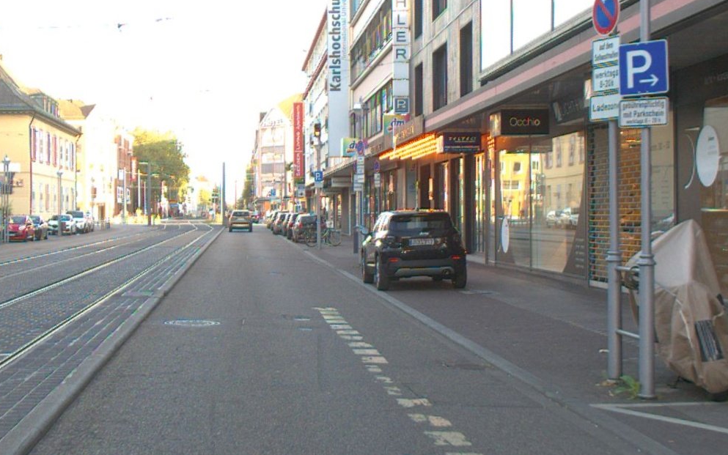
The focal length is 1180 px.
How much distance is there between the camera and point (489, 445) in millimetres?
8033

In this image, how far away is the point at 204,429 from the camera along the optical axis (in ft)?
27.4

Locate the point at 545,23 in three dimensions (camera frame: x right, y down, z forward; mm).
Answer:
(4008, -4334, 26684)

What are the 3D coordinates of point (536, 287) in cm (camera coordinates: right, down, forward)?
(333, 111, 2339)

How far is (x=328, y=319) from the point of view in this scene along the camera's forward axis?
17.4 metres

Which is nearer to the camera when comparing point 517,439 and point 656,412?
point 517,439

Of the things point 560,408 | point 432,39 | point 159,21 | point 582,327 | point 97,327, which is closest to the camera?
point 560,408

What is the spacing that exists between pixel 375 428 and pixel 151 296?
11.8 m

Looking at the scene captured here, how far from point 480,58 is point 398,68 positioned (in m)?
17.2

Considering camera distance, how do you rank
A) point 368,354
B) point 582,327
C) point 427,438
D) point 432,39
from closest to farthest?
point 427,438 < point 368,354 < point 582,327 < point 432,39

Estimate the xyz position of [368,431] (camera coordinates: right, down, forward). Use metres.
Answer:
(0.03, 1.38, 8.44)

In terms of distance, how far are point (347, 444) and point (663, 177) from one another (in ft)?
41.7

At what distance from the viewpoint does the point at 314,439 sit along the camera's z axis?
797cm

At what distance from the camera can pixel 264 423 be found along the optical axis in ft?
28.3

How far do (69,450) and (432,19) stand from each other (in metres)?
34.3

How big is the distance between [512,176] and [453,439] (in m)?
24.1

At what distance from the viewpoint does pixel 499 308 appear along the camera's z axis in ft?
61.8

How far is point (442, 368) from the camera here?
12.1m

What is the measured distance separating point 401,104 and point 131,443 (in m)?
39.4

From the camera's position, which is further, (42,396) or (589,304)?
(589,304)

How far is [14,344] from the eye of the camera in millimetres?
12664

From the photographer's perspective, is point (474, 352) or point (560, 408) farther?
point (474, 352)

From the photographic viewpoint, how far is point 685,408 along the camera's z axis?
375 inches
